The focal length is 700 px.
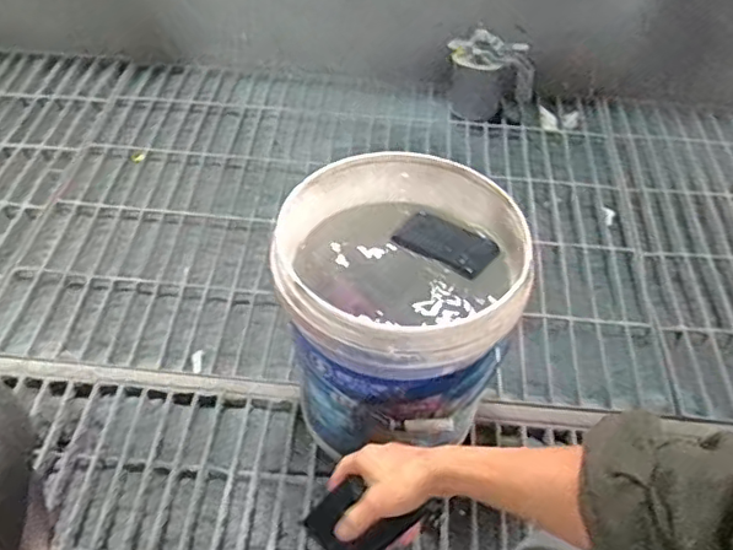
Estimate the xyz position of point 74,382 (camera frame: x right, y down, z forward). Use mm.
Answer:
(-448, 165, 1080)

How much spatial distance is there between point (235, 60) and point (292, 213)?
0.864 meters

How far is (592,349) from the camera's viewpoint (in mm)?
1177

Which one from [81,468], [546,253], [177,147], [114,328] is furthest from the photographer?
[177,147]

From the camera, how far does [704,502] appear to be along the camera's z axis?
1.362 feet

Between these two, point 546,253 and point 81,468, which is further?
point 546,253

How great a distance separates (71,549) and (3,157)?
852 millimetres

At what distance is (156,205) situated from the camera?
4.459 feet

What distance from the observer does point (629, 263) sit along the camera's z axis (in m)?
1.304

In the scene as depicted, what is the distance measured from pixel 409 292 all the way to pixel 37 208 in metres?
0.810

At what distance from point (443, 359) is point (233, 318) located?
20.71 inches

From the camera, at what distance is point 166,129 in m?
1.484

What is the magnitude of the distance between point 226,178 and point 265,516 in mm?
697

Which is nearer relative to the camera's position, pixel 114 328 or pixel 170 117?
pixel 114 328

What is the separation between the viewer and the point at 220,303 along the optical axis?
120.9cm

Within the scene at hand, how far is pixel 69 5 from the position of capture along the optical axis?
158.7cm

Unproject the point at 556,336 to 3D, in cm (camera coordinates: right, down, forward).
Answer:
(32.1, 10.5, 118.9)

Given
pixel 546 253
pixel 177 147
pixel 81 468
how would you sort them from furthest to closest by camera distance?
pixel 177 147 → pixel 546 253 → pixel 81 468

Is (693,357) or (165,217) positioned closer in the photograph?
(693,357)

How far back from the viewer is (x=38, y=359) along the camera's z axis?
1.101 meters

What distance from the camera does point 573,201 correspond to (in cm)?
142.9

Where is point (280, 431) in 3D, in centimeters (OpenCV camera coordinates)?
(-12.8, 23.3, 104.6)

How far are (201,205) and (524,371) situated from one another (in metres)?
0.685
